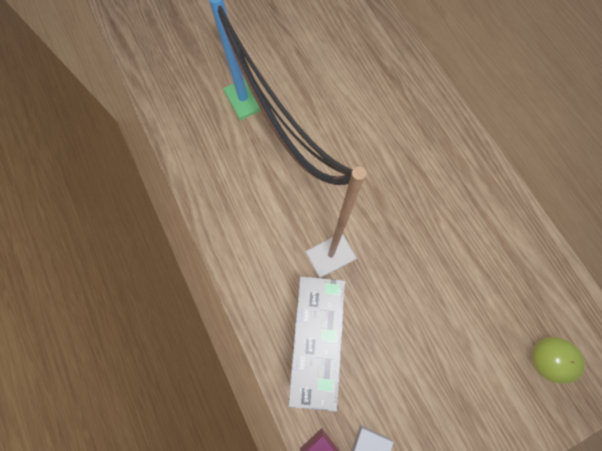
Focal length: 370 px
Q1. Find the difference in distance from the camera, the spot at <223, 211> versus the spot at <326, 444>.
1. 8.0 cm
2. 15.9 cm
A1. 2.

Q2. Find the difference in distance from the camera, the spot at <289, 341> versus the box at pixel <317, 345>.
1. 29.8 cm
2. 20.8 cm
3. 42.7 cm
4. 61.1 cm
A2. 2.

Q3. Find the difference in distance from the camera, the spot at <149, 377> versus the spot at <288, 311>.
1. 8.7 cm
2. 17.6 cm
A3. 2.

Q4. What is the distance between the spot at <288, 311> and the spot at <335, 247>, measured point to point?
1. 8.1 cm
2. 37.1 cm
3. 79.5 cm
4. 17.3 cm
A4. 4.

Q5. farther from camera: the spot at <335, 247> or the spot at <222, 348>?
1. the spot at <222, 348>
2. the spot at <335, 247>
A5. 1.

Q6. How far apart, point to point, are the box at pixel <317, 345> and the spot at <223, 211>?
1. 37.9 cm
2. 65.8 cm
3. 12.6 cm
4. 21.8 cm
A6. 1.

